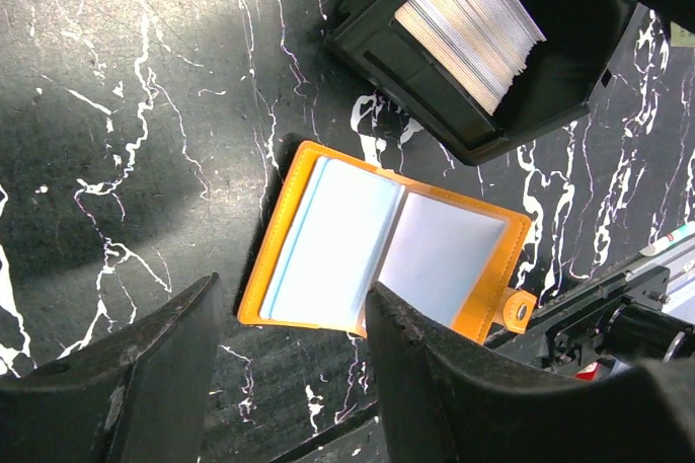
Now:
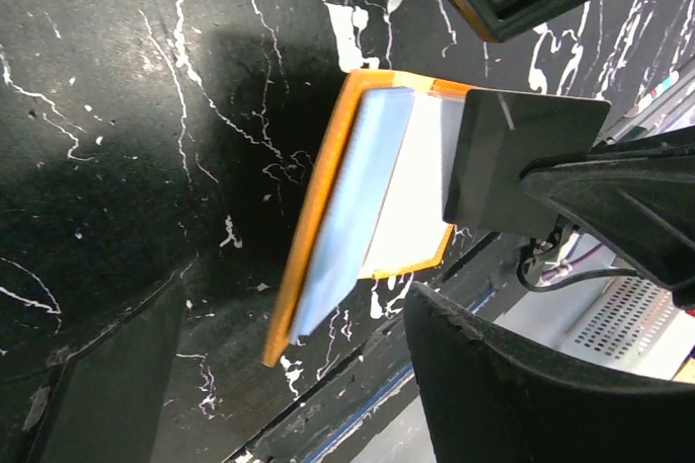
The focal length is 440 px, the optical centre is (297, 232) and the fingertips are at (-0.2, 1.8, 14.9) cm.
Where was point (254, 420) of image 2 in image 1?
[277, 441]
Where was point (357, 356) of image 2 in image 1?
[373, 415]
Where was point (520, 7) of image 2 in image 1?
[480, 144]
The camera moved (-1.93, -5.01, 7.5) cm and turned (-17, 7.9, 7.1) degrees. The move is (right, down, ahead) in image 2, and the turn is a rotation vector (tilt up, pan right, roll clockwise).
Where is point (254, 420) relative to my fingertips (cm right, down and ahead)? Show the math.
Match in image 1: (277, 441)
Lens distortion: small
Corrected for the turn = (277, 441) rotated by (17, -7.9, -7.1) degrees = (236, 303)
Parallax in y = 303 − 420 = -117 px
Pixels from centre = 303 − 232 = 71 px
Depth = (focal length × move down − pixels from centre × move ahead) ÷ parallax = (440 × (-5.01) − 71 × 7.5) ÷ (-117) = (-2204.4 − 532.5) ÷ (-117) = -2736.9 ÷ (-117) = 23.4 cm
Right of the camera = (x − centre x) × depth ÷ focal length = (254 − 297) × 23.4 ÷ 440 = -2.3 cm
Down from the camera = (y − centre y) × depth ÷ focal length = (420 − 232) × 23.4 ÷ 440 = 10.0 cm
From the fingertips = (right, down, depth) − fingertips = (-2.3, 10.0, 23.4) − (-0.2, 1.8, 14.9) = (-2.1, 8.2, 8.5) cm
Is that point where the fingertips would close? no
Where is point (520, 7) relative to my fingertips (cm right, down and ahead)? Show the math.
Match in image 1: (480, 144)
Lens distortion: small
Corrected for the turn = (480, 144) rotated by (17, -7.9, -7.1) degrees = (408, -18)
Parallax in x = 408 − 520 = -112 px
Pixels from centre = 408 − 297 = 111 px
Depth = (focal length × move right − pixels from centre × move ahead) ÷ parallax = (440 × (-1.93) − 111 × 7.5) ÷ (-112) = (-849.2 − 832.5) ÷ (-112) = -1681.7 ÷ (-112) = 15.0 cm
Right of the camera ≈ 7.7 cm
Down from the camera ≈ -7.8 cm
From the fingertips = (right, down, depth) − fingertips = (7.7, -7.8, 15.0) − (-0.2, 1.8, 14.9) = (7.9, -9.6, 0.1) cm
Is that point where the fingertips would close? no
